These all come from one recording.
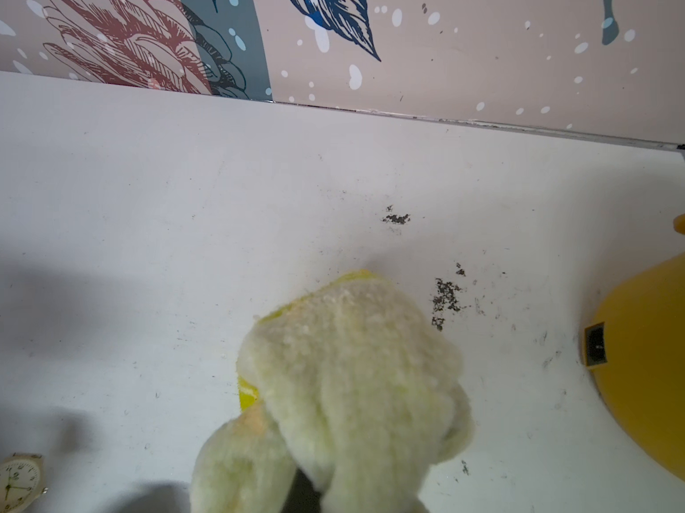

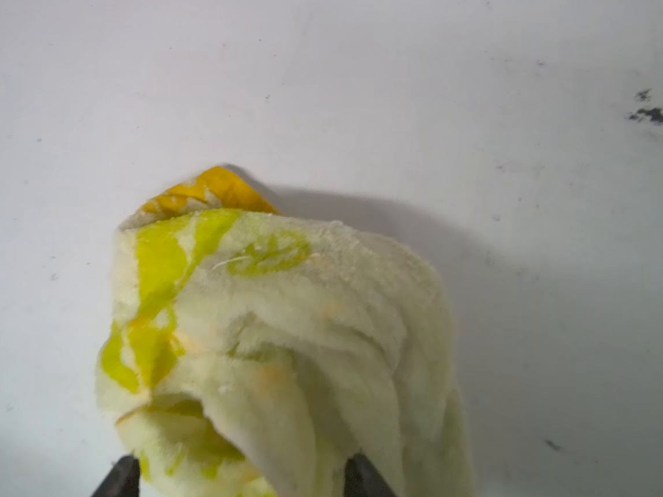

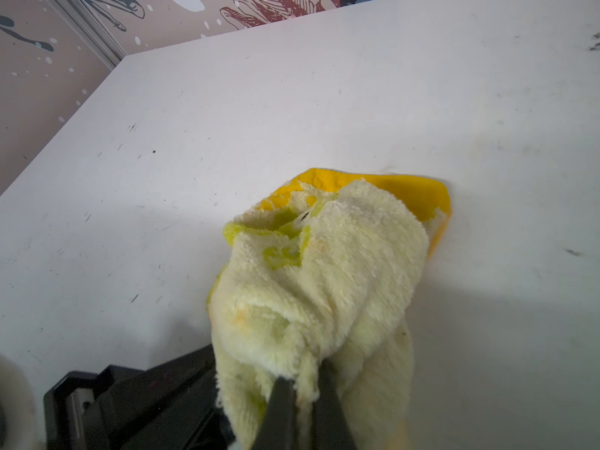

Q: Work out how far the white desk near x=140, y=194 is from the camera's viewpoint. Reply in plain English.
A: 0.302 m or so.
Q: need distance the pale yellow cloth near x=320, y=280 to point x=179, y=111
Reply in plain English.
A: Just about 0.374 m.
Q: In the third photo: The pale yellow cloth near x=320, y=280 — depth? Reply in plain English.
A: Its depth is about 0.088 m.
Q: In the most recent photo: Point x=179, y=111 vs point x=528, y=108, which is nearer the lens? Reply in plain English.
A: I'd say point x=528, y=108.
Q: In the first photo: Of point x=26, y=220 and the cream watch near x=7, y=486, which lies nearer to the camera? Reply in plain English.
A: I'd say the cream watch near x=7, y=486.
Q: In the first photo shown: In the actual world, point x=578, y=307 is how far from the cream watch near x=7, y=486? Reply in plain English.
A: ~0.449 m
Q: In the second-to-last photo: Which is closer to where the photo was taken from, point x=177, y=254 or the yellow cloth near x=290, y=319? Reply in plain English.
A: It's the yellow cloth near x=290, y=319.
